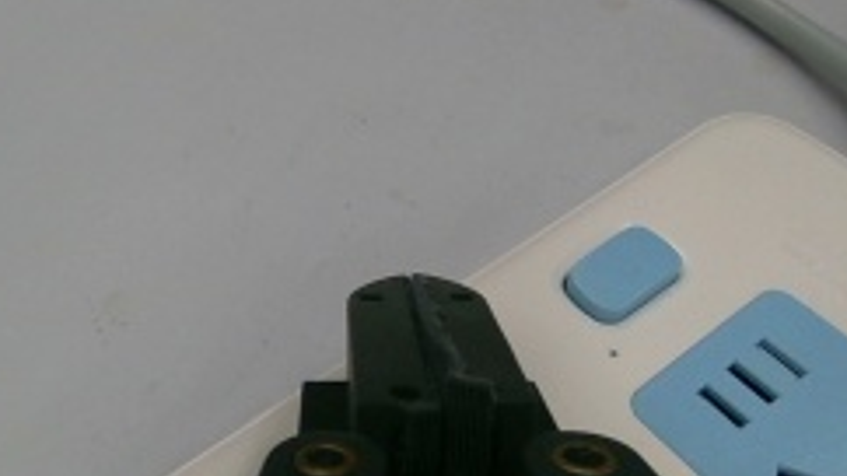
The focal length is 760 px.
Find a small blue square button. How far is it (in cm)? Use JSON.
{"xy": [628, 271], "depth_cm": 11.6}
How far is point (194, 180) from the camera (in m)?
0.175
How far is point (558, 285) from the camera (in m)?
0.117
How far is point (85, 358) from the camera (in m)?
0.152
